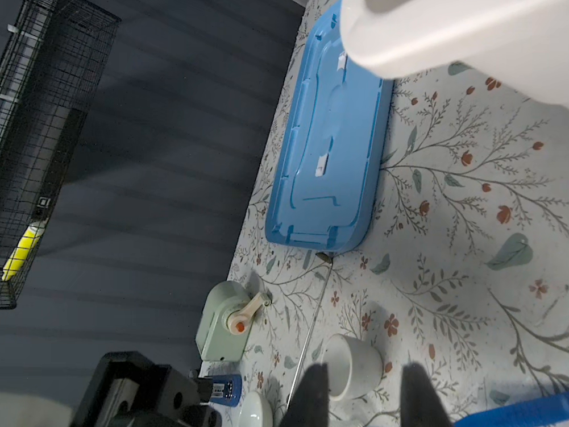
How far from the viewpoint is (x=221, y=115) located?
74.1 cm

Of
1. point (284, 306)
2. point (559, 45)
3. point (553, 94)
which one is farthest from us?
point (284, 306)

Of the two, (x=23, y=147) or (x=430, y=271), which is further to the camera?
(x=23, y=147)

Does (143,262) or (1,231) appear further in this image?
(143,262)

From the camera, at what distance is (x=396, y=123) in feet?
1.188

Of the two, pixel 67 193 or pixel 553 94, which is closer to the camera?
pixel 553 94

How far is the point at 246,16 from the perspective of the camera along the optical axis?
730mm

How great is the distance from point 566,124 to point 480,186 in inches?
2.73

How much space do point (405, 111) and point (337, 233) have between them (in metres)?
0.143

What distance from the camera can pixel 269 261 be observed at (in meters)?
0.582

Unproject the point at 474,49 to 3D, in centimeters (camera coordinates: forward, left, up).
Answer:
(6.5, -3.6, 3.0)

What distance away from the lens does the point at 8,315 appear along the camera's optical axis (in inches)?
26.90

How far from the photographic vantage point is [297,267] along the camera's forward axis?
494mm

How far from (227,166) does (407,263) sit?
0.508 m

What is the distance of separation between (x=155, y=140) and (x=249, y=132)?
16.2cm

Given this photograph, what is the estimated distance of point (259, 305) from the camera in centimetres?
55.3

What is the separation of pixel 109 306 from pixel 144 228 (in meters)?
0.128

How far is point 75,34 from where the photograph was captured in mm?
638

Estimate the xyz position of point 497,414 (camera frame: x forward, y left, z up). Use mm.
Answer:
(197, -114, -101)

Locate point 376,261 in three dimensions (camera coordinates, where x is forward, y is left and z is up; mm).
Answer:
(348, -85, -41)

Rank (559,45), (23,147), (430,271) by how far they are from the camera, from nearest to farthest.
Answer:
(559,45)
(430,271)
(23,147)

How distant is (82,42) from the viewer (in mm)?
642
